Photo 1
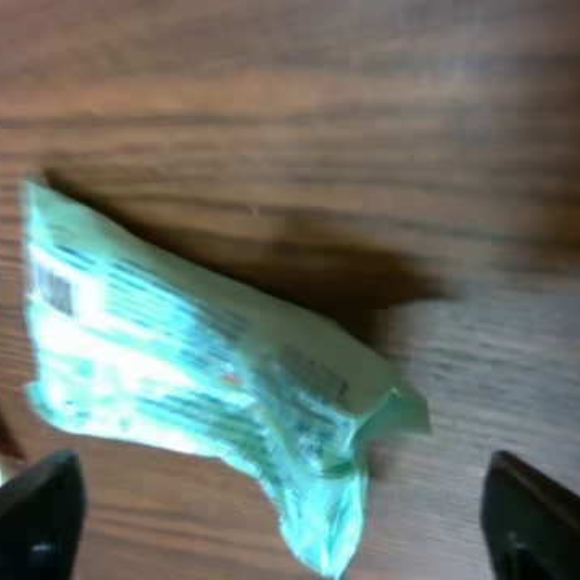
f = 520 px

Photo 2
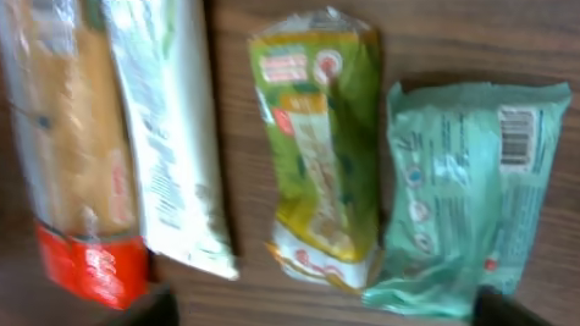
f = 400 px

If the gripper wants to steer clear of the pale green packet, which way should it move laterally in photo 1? right
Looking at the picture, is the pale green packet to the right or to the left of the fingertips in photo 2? right
